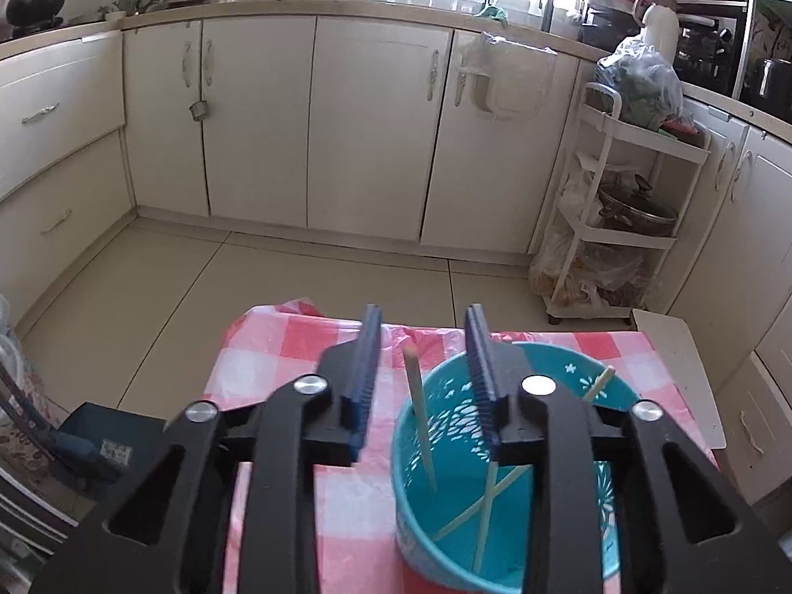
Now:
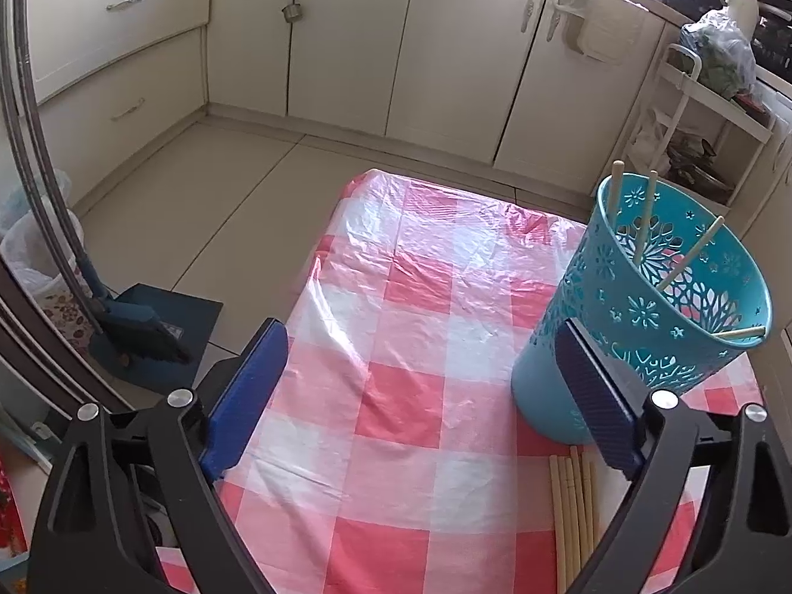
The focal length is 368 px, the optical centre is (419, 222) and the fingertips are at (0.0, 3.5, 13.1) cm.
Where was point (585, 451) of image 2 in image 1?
out of view
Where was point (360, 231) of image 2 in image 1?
[236, 388]
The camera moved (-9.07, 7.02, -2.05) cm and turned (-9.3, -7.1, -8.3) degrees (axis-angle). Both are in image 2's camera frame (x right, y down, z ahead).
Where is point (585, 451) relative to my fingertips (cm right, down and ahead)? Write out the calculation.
Match in image 1: out of view, so can't triangulate
Depth: about 21.0 cm
Right of the camera: about 12.1 cm
Down from the camera: about 16.7 cm
Offset = (right, down, depth) - fingertips = (12.1, 16.7, 21.0) - (0.0, 3.5, 13.1) = (12.1, 13.2, 7.9) cm
Is that point where the fingertips would close? no
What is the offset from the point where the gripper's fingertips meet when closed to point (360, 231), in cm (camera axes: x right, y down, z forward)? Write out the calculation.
Match in image 1: (236, 388)
Lens distortion: too large to triangulate
Depth: about 33.6 cm
Right of the camera = (x - centre x) * depth / focal length = (360 - 419) * 33.6 / 368 = -5.4 cm
Down from the camera = (y - centre y) * depth / focal length = (231 - 222) * 33.6 / 368 = 0.8 cm
Offset = (right, down, depth) - fingertips = (-5.4, 0.8, 33.6) - (0.0, 3.5, 13.1) = (-5.4, -2.7, 20.5) cm
Is that point where the fingertips would close? no
